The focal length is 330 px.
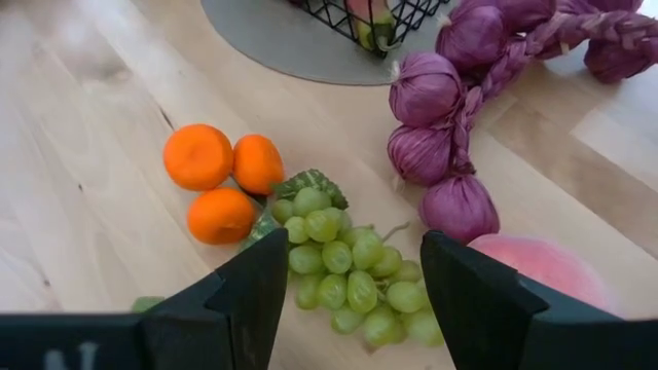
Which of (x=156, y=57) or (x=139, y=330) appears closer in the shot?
(x=139, y=330)

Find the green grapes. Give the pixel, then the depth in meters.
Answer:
(354, 276), 0.190 meters

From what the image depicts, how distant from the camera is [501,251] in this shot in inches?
6.74

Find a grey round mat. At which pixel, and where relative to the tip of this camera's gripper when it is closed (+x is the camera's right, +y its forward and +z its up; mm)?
[278, 41], offset (-61, 216, 159)

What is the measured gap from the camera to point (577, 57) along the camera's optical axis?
0.989 ft

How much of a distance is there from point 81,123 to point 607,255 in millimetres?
431

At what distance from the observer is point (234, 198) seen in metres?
0.222

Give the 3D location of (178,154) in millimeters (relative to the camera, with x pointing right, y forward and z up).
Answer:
(-100, 220, 20)

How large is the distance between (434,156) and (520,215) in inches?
3.38

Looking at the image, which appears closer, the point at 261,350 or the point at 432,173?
the point at 261,350

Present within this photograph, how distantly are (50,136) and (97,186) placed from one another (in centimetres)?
7.6

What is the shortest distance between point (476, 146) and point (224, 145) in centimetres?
19.4

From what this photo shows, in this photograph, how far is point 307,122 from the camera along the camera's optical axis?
0.286 m

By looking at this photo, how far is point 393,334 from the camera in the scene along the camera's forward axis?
0.611ft

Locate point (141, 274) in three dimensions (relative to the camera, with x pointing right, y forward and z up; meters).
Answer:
(-0.135, 0.237, -0.065)

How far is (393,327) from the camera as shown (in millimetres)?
185

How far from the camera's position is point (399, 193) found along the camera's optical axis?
25.5 centimetres

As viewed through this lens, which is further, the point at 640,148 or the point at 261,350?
the point at 640,148

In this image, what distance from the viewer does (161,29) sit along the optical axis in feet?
1.119
